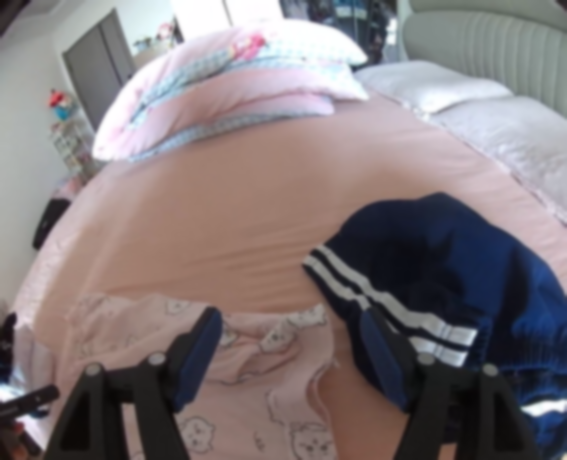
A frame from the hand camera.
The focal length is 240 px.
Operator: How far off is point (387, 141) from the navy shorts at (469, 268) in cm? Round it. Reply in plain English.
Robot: Straight line: 37 cm.
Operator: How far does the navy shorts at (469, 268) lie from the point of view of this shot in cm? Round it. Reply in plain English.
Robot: Roughly 13 cm.
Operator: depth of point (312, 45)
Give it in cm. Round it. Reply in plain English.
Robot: Approximately 53 cm.
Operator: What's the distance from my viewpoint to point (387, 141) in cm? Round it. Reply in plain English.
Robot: The camera is 43 cm from point (387, 141).
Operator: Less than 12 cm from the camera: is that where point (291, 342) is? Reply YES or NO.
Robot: NO
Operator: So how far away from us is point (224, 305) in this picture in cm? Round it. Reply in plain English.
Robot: I'd estimate 25 cm.
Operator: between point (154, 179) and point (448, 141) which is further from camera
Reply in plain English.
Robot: My answer is point (154, 179).
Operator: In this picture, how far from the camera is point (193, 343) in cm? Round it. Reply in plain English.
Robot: Around 8 cm.
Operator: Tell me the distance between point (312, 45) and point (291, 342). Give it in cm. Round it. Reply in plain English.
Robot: I get 70 cm.
